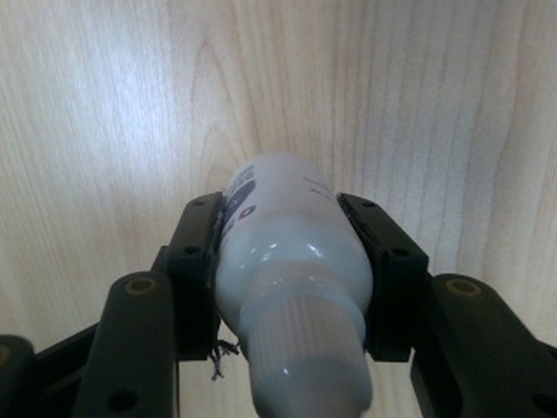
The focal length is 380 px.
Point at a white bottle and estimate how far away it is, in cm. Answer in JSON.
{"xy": [295, 274], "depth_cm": 6.9}
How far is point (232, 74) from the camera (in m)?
0.139
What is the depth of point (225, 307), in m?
0.076
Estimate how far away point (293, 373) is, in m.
0.055
